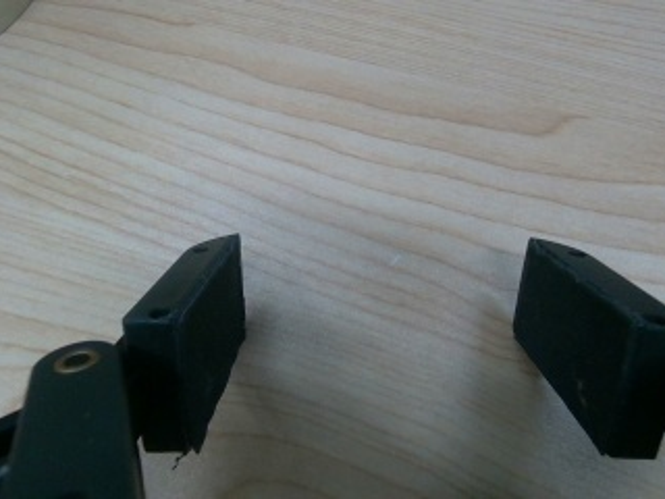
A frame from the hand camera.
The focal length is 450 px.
Prompt: For this image, determine the depth of pixel column 368, row 55.
Response: Roughly 154 mm

Prompt: Report the depth value at pixel column 231, row 69.
Response: Roughly 152 mm

Prompt: Of pixel column 539, row 325 and pixel column 373, row 55, which lies nearer to the camera?
Response: Pixel column 539, row 325

Prompt: What depth would a depth sensor at the camera report for pixel column 343, row 90?
Response: Roughly 146 mm

Prompt: What depth would a depth sensor at the camera report for pixel column 493, row 42?
Response: Roughly 157 mm

